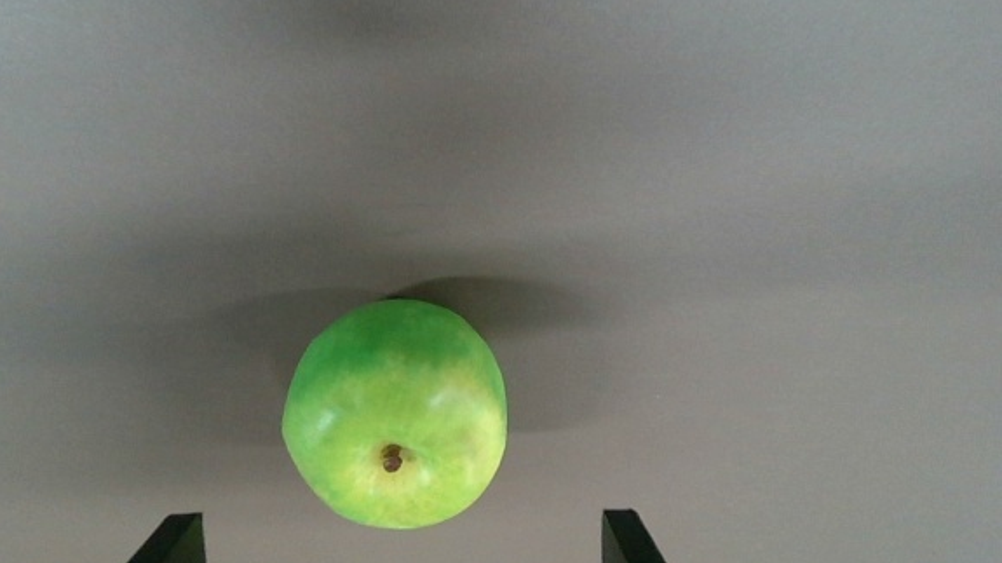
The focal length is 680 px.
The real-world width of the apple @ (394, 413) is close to 8.2 cm.
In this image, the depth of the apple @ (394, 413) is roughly 22.3 cm.
